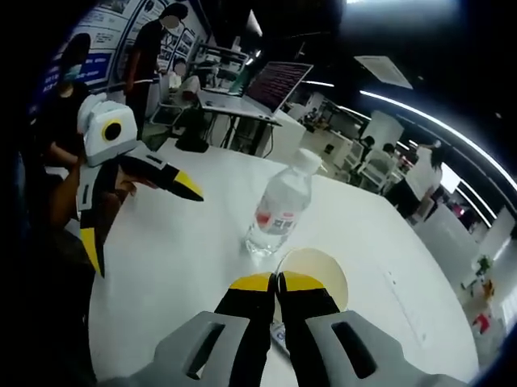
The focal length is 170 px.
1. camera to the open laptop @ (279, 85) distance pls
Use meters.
0.539
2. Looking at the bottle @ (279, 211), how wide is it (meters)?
0.055
